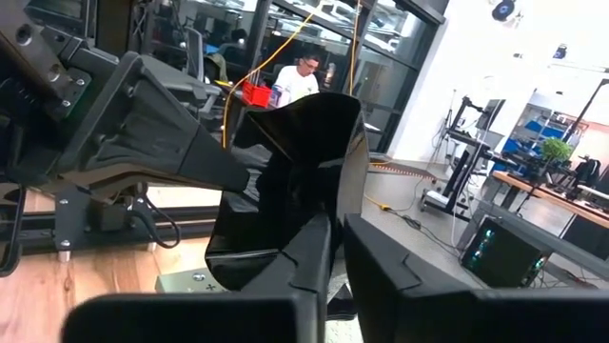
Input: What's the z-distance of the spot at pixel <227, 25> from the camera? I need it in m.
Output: 3.42 meters
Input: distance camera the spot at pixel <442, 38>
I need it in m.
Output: 4.80 meters
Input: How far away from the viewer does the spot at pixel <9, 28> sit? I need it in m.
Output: 0.09 meters
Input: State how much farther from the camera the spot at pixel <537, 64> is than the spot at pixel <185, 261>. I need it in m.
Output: 4.08 meters
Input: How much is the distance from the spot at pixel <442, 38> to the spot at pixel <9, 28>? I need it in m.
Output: 5.57 meters
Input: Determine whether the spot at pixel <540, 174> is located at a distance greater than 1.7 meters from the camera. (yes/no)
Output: yes
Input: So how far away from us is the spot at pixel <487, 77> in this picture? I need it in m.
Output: 4.78 meters
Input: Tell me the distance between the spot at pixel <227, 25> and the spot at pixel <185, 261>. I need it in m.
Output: 3.51 meters
